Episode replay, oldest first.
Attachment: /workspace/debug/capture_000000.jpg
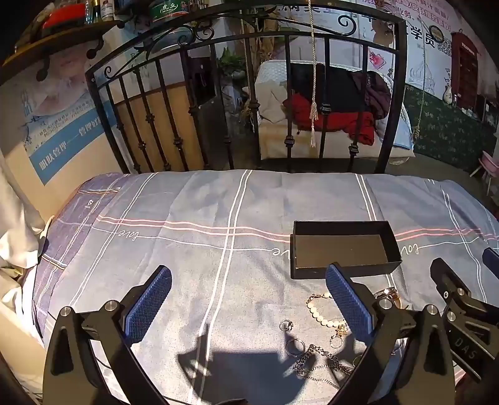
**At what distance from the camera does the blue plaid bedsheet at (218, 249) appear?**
0.347 meters.

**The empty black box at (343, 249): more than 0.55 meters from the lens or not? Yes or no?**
No.

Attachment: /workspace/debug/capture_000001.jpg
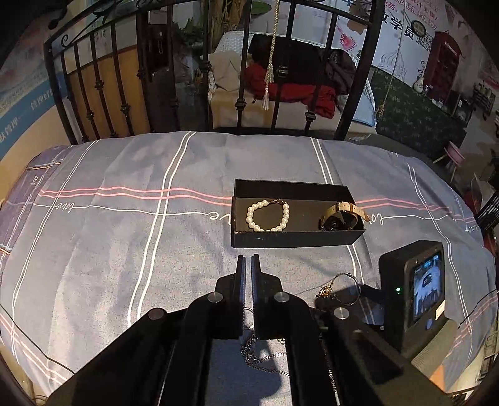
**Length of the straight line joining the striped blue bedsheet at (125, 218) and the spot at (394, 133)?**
2.497 meters.

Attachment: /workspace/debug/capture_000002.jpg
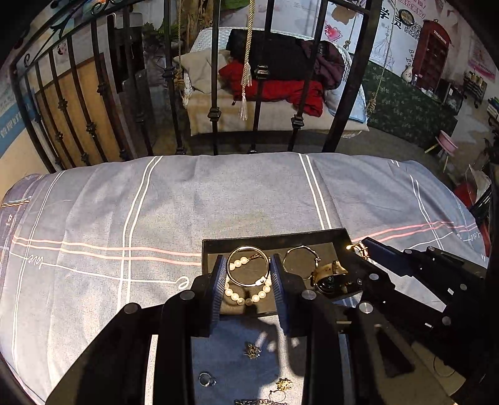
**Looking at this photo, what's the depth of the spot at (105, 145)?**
0.514 meters.

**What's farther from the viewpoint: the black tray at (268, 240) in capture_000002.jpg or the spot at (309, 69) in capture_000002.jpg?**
The spot at (309, 69) in capture_000002.jpg.

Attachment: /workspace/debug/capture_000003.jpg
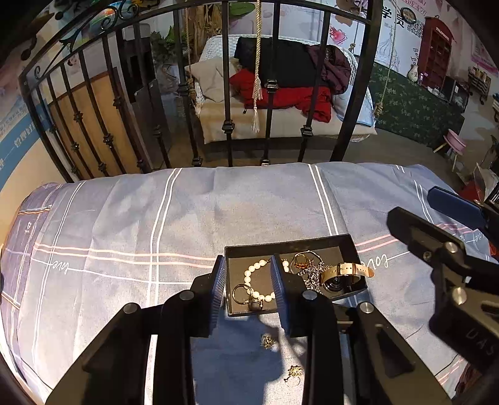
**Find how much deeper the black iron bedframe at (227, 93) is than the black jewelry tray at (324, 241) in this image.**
0.143 meters.

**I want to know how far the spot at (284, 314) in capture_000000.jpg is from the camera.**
0.253 meters.

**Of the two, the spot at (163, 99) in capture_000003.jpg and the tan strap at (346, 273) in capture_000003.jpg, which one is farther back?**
The spot at (163, 99) in capture_000003.jpg.

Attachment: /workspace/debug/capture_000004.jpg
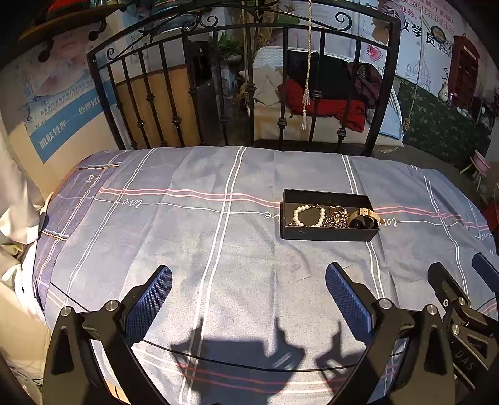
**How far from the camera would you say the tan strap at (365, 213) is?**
0.319 meters.

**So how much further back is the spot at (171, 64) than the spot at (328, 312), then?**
0.296 meters.

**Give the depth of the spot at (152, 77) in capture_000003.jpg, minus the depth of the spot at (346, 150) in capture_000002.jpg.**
-0.430 meters.

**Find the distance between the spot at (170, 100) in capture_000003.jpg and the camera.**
1.449 meters.

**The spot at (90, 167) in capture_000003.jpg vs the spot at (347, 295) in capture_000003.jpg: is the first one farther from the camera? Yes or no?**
Yes.

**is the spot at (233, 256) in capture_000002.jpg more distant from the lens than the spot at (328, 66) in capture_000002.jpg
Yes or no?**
No.

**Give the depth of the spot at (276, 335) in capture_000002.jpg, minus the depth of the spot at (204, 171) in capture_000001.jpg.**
-0.149 meters.

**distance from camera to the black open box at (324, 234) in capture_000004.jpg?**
0.336 meters.

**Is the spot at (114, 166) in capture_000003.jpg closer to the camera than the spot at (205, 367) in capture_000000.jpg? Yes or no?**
No.

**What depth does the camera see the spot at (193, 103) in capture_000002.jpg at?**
0.855 meters.

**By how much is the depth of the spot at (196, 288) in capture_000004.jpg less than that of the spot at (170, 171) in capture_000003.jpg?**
0.117 meters.

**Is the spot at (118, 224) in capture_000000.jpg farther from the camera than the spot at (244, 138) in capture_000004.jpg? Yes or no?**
No.

